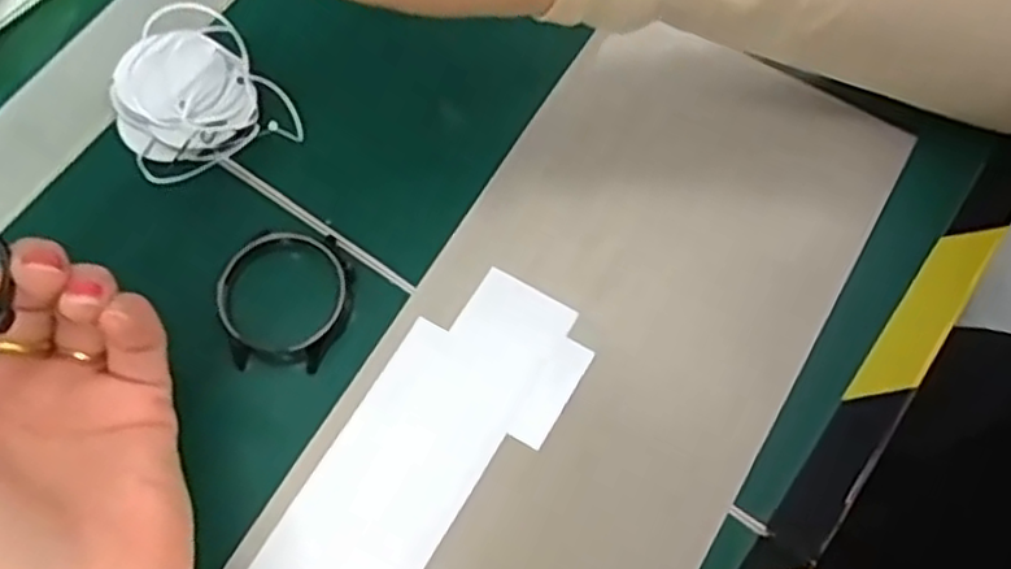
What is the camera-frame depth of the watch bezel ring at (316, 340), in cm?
29.8
